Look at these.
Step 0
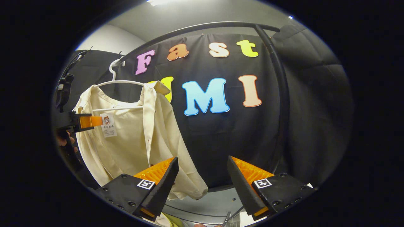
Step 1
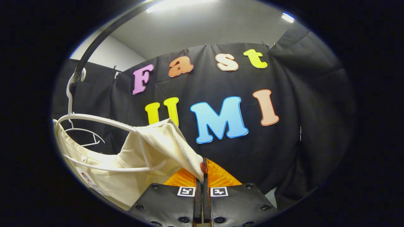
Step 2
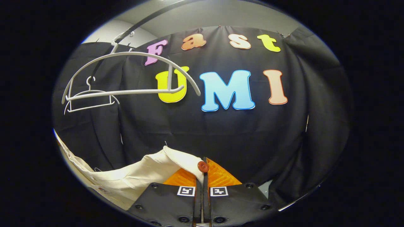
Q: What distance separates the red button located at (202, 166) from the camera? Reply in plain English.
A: Roughly 4.1 inches from the viewpoint.
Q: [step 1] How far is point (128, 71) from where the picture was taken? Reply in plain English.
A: Its depth is about 32.4 inches.
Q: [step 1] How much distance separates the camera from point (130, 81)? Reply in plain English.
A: The camera is 31.6 inches from point (130, 81).
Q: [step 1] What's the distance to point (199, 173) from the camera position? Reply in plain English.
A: 3.6 inches, roughly.
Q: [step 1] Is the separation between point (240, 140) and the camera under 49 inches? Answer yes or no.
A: yes
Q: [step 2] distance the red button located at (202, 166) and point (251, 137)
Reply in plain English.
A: Around 27.3 inches.
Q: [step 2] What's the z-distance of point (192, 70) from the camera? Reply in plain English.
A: Approximately 27.0 inches.
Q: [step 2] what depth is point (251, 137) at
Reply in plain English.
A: Roughly 26.8 inches.
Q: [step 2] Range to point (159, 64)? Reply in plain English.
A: It's roughly 28.6 inches from the lens.
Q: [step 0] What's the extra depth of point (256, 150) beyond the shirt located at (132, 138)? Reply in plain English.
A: Point (256, 150) is 25.0 inches farther back.
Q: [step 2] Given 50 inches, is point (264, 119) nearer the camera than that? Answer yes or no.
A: yes
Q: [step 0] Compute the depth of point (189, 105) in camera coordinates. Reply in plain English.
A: I'd say 33.5 inches.
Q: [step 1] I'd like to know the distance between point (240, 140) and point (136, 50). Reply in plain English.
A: I get 119.3 inches.
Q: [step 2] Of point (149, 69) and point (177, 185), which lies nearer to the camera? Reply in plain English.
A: The nearer one is point (177, 185).
